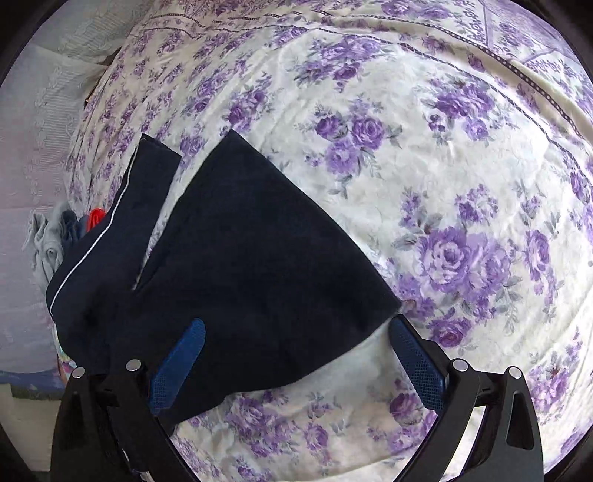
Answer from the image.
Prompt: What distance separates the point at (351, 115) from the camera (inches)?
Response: 4.8 inches

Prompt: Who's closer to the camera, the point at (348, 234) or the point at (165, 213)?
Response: The point at (348, 234)

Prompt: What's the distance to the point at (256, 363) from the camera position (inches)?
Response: 5.2 inches

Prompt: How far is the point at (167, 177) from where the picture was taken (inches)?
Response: 8.2 inches

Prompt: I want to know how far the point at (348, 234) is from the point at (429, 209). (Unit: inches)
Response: 1.7 inches

